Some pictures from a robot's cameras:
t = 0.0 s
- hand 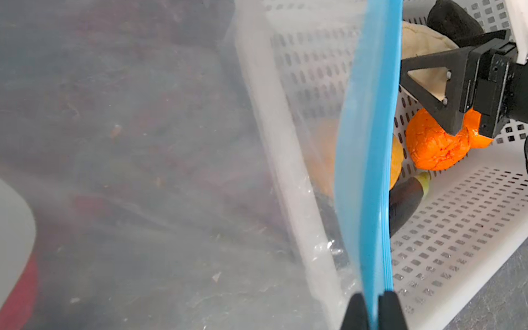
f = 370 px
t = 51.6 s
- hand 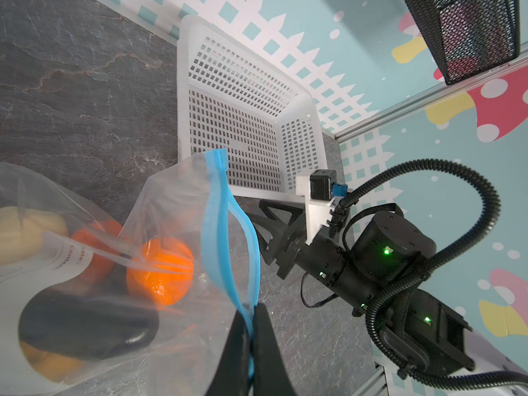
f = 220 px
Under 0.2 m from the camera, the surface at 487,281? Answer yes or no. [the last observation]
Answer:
No
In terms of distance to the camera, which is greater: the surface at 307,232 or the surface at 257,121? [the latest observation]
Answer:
The surface at 257,121
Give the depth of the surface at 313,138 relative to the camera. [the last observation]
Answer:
0.536 m
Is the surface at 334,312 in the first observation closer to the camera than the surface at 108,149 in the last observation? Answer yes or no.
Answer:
Yes
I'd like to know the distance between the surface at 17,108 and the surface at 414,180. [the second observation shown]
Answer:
0.896 m
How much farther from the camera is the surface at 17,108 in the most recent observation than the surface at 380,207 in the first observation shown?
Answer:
0.162 m
